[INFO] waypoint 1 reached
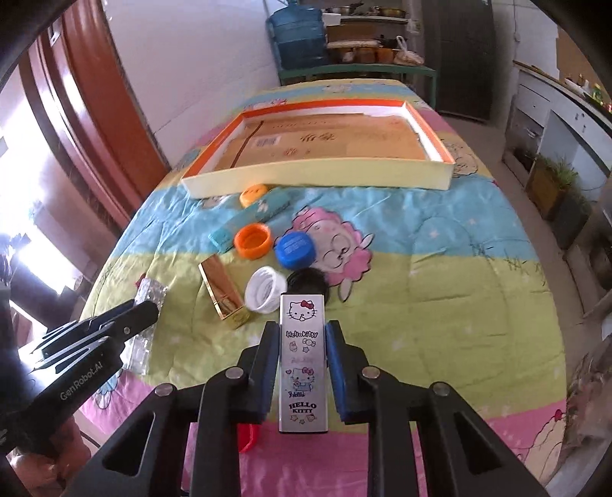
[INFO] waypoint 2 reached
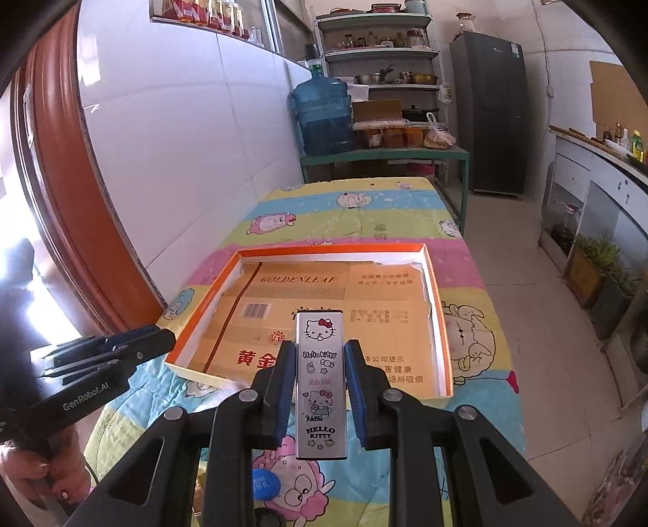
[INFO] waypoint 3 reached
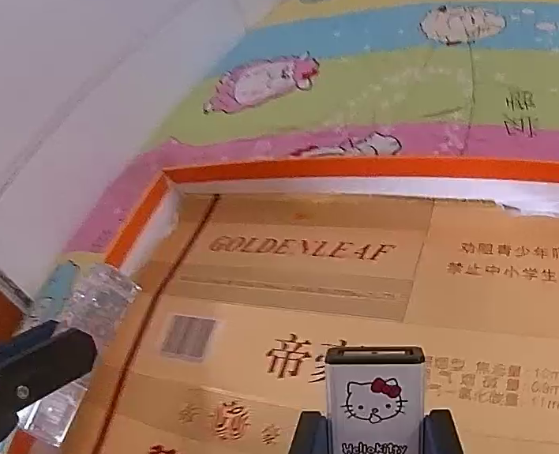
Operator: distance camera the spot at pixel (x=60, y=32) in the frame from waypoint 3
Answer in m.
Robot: 0.386 m
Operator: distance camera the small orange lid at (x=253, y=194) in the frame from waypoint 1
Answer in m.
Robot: 0.224 m
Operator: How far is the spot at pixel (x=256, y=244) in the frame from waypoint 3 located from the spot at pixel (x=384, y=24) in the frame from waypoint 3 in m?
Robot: 0.324 m
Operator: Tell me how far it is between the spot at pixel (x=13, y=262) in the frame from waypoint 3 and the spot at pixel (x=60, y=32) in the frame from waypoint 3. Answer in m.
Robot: 0.203 m
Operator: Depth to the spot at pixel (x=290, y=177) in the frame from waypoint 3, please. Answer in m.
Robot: 0.299 m
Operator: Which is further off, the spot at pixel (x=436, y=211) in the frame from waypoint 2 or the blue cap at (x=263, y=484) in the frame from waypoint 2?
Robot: The spot at pixel (x=436, y=211) in the frame from waypoint 2
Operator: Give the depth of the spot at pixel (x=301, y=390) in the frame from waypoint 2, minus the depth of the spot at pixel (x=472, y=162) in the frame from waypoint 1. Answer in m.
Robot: -0.115 m
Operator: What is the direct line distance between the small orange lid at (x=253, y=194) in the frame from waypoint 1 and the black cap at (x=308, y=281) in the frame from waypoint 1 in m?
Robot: 0.119 m
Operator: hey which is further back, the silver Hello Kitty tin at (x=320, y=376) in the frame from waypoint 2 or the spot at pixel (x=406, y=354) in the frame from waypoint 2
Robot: The spot at pixel (x=406, y=354) in the frame from waypoint 2
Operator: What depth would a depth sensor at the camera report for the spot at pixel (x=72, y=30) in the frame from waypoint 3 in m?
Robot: 0.398 m
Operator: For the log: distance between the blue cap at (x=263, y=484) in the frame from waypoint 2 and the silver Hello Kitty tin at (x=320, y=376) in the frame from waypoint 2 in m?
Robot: 0.130 m
